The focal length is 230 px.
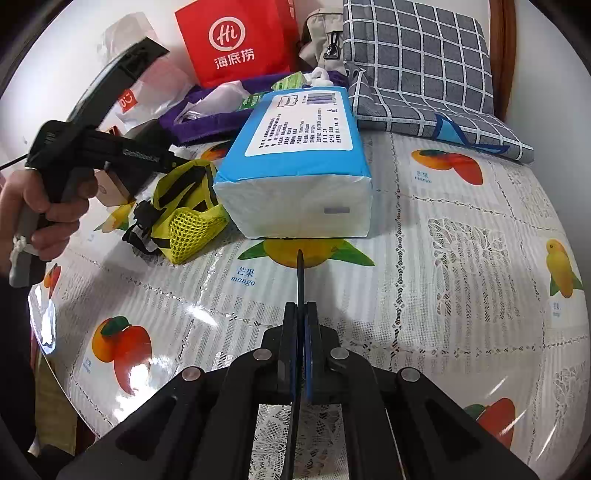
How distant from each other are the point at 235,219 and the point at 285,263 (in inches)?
1.71

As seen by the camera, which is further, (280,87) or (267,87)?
(267,87)

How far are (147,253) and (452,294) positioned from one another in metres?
0.23

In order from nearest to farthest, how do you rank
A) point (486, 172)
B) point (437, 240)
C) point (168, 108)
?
point (437, 240)
point (486, 172)
point (168, 108)

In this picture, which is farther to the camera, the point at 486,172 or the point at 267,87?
the point at 267,87

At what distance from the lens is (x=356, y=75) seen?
25.5 cm

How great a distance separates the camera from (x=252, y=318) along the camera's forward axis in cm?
12.8

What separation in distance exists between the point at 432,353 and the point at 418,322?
20 millimetres

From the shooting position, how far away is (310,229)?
14.6cm

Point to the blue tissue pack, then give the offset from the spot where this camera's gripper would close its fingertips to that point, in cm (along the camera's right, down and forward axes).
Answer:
[299,173], offset (-0.2, -7.6, -1.9)

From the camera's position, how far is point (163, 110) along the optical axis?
1.275ft

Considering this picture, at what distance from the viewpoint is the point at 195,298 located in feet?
0.46

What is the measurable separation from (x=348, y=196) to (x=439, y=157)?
0.16 m

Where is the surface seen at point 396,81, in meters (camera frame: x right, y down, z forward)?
(0.149, -0.264, 0.257)

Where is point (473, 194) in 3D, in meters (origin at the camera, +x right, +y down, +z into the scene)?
(0.159, -0.052, 0.160)

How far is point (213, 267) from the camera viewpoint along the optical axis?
0.498ft

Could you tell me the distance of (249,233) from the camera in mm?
155

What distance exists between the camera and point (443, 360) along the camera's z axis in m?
0.10
